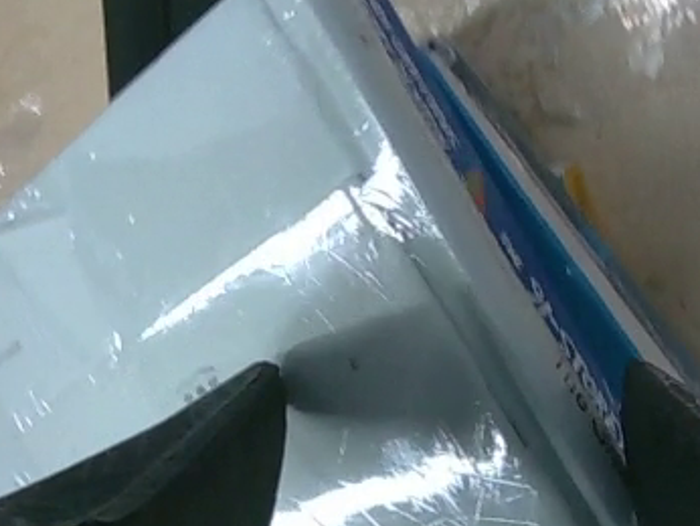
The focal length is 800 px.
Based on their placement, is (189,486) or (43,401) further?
(43,401)

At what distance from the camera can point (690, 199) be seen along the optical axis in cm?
21.4

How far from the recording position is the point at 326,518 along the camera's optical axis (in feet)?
0.510

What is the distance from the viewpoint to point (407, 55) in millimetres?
151

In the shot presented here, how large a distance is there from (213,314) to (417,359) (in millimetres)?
43

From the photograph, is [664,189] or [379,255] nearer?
[379,255]

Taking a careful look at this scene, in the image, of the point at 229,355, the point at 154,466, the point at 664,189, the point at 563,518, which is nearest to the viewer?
the point at 154,466

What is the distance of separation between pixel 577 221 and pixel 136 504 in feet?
0.556

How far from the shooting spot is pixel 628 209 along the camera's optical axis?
224 mm

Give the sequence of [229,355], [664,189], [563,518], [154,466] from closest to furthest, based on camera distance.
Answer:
[154,466] < [563,518] < [229,355] < [664,189]

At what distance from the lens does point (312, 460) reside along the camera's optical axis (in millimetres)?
154

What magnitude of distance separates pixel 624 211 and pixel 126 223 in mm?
138

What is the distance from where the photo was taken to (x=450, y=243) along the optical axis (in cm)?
13.0

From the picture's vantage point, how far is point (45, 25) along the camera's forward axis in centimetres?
32.2

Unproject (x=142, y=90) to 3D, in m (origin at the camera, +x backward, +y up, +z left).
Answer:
(-0.155, 0.032, 0.038)

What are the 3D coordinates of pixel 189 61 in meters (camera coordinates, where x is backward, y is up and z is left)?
(-0.148, 0.036, 0.028)

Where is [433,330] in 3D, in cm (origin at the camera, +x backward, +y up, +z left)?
(-13.5, -1.2, -1.4)

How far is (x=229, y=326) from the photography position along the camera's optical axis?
156 millimetres

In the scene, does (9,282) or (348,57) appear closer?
(348,57)

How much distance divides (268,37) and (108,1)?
18.3cm

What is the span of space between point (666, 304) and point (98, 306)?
154mm

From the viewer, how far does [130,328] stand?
0.557 ft

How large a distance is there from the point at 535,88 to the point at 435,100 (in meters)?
0.089
